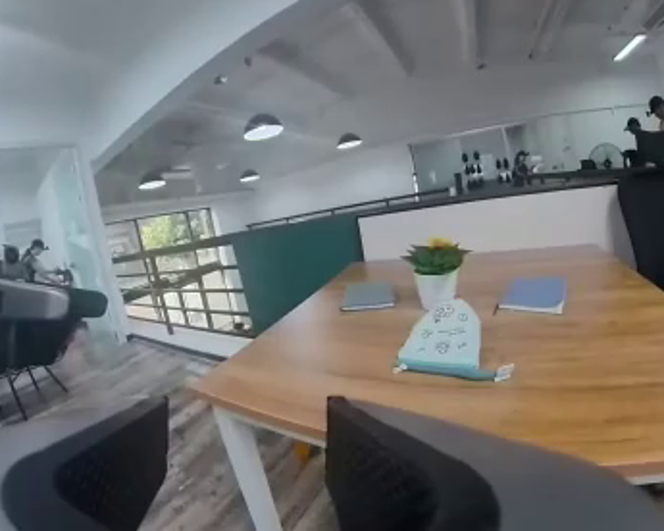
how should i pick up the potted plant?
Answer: grip it gently around the sides of the white pot and keep it upright, without squeezing the leaves.
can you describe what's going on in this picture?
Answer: it's a bright indoor space that looks like an office, with a wooden table holding a potted plant, two notebook-like items and a light blue drawstring bag. behind it there's a railing, a dark green panel and some dome-shaped hanging lamps. a few people can be seen in the background, and dark gripper jaws poke in at the bottom.
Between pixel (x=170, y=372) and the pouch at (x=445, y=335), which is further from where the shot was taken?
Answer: Pixel (x=170, y=372)
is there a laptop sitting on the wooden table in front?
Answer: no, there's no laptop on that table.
